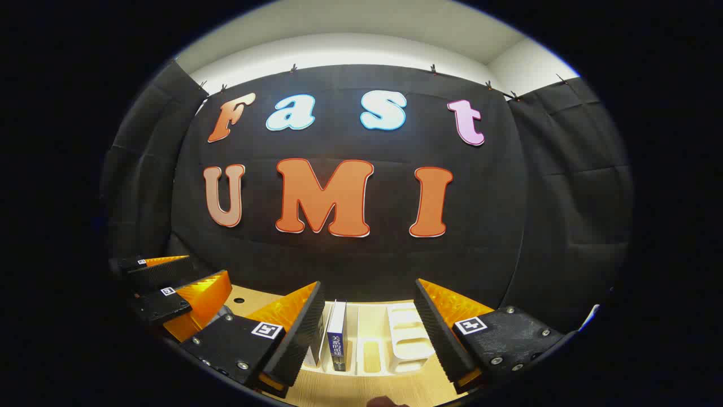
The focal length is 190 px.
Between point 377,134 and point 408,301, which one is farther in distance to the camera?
point 408,301

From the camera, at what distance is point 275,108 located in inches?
24.87

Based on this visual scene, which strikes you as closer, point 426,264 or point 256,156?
point 256,156

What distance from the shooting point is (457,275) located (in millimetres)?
747

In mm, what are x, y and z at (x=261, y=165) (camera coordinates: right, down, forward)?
(-405, -197, 632)

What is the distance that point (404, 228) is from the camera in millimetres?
695

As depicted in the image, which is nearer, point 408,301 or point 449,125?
point 449,125

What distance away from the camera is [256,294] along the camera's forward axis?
69.5 centimetres

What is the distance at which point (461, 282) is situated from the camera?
756 millimetres

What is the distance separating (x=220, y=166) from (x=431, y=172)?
91.9 cm

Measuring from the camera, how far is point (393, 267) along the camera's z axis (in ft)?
2.383

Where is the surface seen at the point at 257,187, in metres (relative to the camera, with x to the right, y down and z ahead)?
(-0.422, -0.096, 0.642)

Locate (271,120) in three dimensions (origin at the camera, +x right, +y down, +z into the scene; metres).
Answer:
(-0.396, -0.434, 0.635)

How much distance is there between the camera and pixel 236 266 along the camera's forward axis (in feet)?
2.322

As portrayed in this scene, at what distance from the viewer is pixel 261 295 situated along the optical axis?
70.0 centimetres

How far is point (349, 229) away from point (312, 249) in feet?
0.591

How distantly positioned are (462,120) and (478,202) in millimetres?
438

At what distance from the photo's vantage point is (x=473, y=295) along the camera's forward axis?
2.533 ft

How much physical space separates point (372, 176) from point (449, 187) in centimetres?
32.0

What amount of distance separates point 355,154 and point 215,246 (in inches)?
33.64

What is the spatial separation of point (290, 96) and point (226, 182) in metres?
0.523
